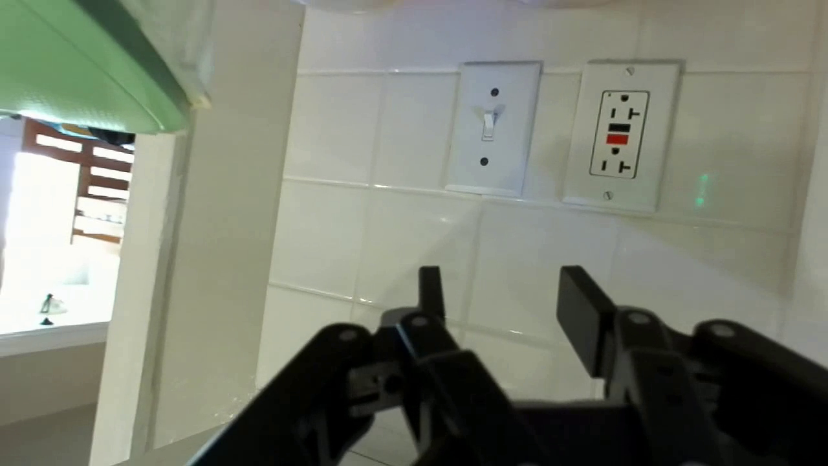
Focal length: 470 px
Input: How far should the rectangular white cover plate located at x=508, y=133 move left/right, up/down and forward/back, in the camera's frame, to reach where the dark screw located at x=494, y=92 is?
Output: 0.4 in to the left, 1.4 in up and 0.3 in forward
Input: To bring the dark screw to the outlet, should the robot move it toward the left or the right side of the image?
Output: Right
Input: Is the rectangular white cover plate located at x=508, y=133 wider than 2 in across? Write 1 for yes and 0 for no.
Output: 1
